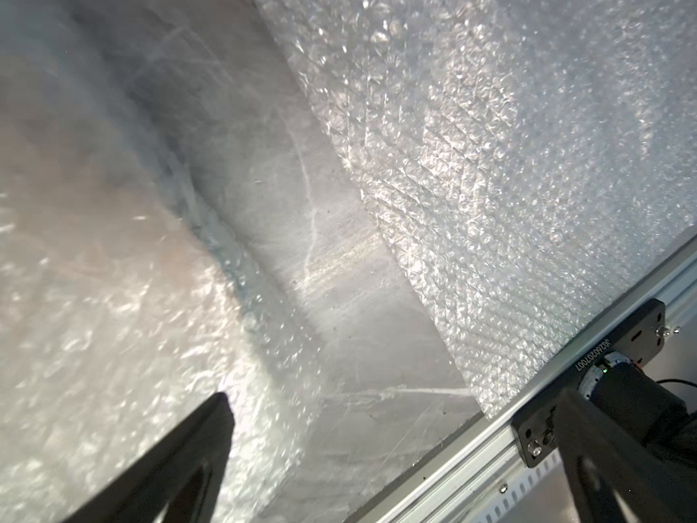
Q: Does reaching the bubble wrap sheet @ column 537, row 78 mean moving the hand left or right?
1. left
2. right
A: 2
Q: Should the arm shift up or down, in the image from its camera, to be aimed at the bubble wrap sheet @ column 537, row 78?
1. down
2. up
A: 2
